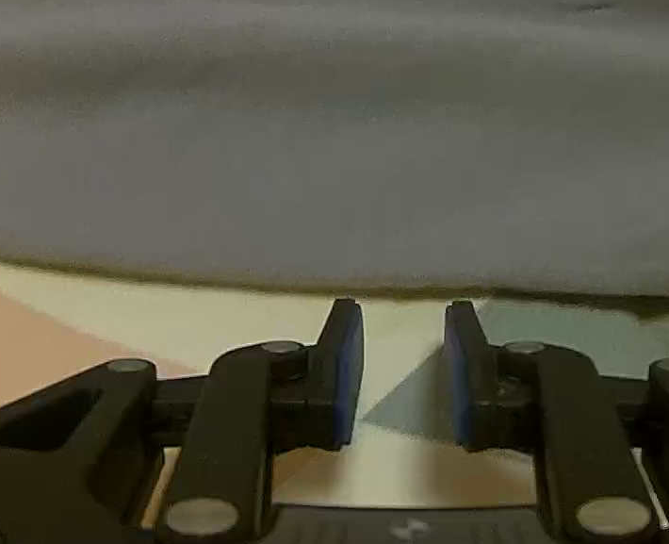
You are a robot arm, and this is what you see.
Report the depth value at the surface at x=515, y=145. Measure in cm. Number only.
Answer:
21.5
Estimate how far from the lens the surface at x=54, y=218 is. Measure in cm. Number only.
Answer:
20.3
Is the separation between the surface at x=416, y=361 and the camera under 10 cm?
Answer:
no
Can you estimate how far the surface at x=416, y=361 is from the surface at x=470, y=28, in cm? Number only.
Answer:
11.7
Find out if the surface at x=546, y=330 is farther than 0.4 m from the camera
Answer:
no
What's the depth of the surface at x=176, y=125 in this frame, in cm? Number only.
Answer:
22.0
